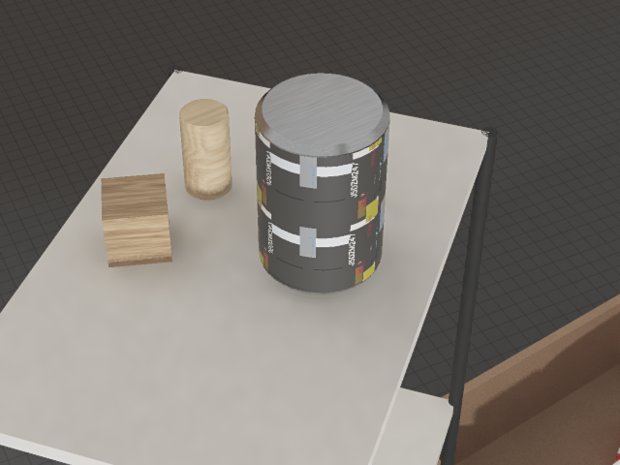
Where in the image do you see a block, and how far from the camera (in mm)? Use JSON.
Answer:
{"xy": [136, 220], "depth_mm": 719}

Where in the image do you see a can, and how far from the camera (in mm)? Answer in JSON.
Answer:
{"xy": [321, 181], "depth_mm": 663}

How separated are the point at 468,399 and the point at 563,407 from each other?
0.586ft

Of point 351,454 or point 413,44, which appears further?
point 413,44

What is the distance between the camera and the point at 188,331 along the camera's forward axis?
70.2 centimetres

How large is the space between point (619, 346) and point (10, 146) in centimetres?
88.0

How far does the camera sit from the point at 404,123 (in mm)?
848

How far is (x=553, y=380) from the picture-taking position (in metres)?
1.365

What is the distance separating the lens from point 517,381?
1.314 metres

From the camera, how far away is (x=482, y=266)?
157.1cm

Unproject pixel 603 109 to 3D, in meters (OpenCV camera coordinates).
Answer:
(0.430, -0.180, 1.819)

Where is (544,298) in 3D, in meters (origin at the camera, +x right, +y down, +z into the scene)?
(0.290, 0.082, 1.529)

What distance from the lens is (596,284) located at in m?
1.548

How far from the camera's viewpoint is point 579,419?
138.4 centimetres

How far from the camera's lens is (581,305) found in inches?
59.87

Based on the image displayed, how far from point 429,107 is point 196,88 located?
98.3cm

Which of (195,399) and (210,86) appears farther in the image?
(210,86)

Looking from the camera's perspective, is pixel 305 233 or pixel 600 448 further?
pixel 600 448

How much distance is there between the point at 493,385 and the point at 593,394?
0.184 metres
